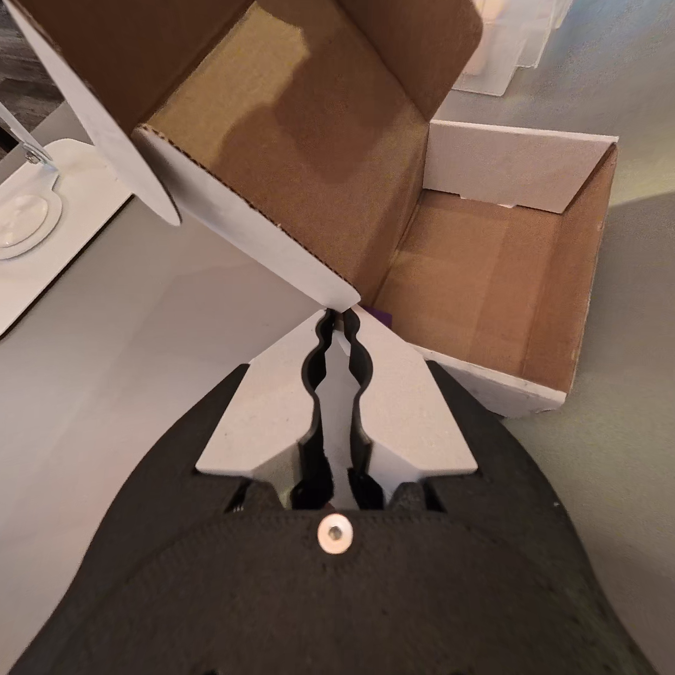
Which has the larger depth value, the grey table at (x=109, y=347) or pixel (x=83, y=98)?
the grey table at (x=109, y=347)
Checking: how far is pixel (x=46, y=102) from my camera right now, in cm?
192.1 cm
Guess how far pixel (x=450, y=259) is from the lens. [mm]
205 mm
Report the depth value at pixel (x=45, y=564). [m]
0.168 m
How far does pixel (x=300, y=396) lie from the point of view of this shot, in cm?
8.2 cm
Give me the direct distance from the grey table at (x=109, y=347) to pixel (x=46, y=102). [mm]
2950 mm
